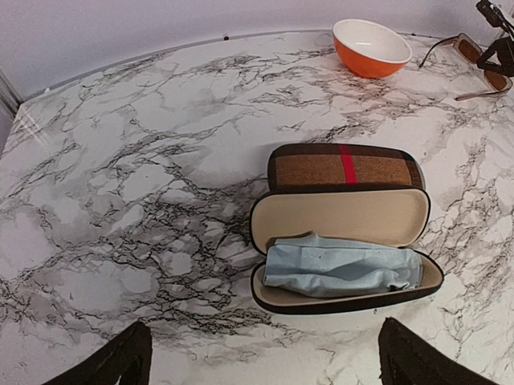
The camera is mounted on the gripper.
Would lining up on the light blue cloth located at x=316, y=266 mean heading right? Yes
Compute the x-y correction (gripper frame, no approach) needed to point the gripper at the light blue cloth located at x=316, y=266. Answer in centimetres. Shift 4.3 centimetres to the right and 5.2 centimetres down.
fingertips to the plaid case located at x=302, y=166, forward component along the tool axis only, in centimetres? Roughly 15.8 centimetres ahead of the tips.
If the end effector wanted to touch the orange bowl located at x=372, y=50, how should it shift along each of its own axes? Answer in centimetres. The TCP reaches the orange bowl located at x=372, y=50 after a tool-frame translation of 16.7 centimetres to the right, 14.8 centimetres up and 35.3 centimetres forward.
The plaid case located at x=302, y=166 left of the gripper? No
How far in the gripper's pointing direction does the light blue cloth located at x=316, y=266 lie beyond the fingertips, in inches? About 4.2 inches, forward only.
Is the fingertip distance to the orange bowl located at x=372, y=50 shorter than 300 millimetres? No
